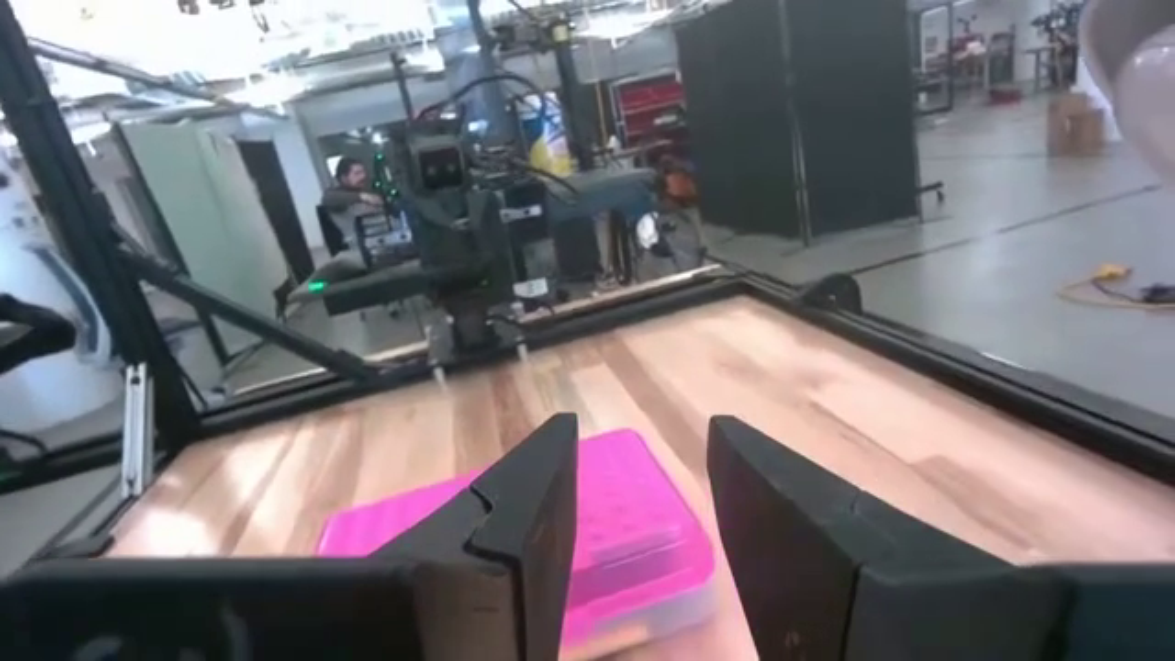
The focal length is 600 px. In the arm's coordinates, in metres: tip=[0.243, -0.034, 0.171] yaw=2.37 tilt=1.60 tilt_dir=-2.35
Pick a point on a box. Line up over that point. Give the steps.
Box: pixel (606, 524)
Going straight down, the gripper lands: below the picture
Gap right in the picture ≈ -0.023 m
Gap up in the picture ≈ 0.162 m
Picture right, in the arm's axes = (cos(yaw), sin(yaw)) = (cos(2.37), sin(2.37)) = (-0.717, 0.697)
Picture up, in the arm's axes = (-sin(yaw), cos(yaw)) = (-0.697, -0.717)
Move = gap right × picture right + gap up × picture up = -0.023 × (-0.717, 0.697) + 0.162 × (-0.697, -0.717) = (-0.096, -0.132) m
New position = tip + move = (0.243, -0.034) + (-0.096, -0.132) = (0.147, -0.166) m
Distance to move = √((-0.096)² + (-0.132)²) = 0.163 m
Lined up already (within 0.02 m)? 0.163 ≥ 0.02, so no
